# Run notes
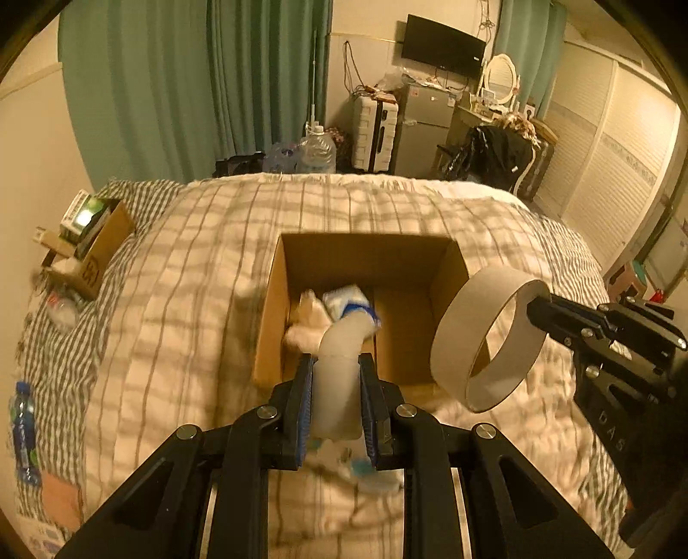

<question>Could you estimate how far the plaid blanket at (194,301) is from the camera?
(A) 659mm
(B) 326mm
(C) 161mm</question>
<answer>(B)</answer>
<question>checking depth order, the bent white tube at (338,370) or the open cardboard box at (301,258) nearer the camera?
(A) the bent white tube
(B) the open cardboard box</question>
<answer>(A)</answer>
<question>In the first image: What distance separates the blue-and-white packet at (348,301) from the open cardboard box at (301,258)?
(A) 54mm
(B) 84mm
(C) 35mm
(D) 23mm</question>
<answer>(B)</answer>
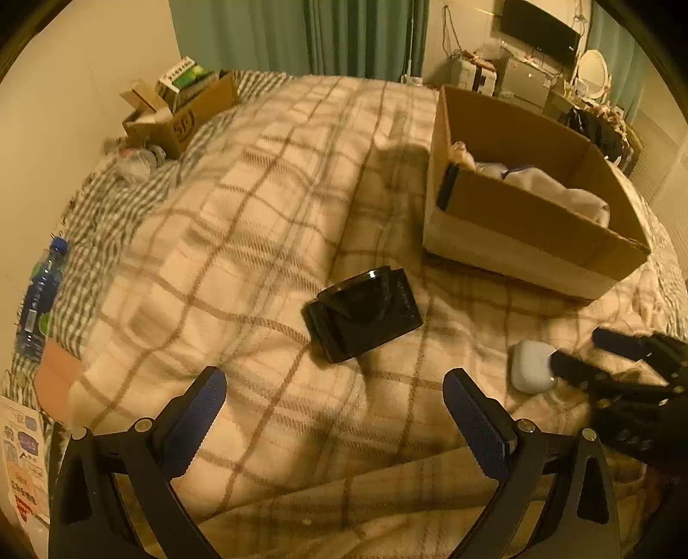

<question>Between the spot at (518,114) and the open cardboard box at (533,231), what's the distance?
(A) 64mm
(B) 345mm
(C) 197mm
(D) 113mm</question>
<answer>(C)</answer>
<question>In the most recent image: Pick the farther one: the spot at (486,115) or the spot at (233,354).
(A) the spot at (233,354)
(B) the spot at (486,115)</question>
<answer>(B)</answer>
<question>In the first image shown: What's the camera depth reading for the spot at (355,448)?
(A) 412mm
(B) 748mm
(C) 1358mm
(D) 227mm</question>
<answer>(D)</answer>
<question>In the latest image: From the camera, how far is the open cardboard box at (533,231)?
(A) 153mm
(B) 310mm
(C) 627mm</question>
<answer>(A)</answer>
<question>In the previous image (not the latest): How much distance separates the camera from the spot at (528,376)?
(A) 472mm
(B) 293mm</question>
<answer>(B)</answer>
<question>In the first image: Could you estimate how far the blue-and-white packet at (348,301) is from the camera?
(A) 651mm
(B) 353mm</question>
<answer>(B)</answer>
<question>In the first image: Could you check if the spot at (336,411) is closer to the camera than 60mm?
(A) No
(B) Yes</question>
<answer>(A)</answer>
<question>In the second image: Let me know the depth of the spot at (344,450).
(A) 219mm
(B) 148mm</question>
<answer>(B)</answer>
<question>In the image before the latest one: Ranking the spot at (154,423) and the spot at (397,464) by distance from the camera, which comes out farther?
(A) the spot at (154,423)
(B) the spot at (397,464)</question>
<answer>(A)</answer>
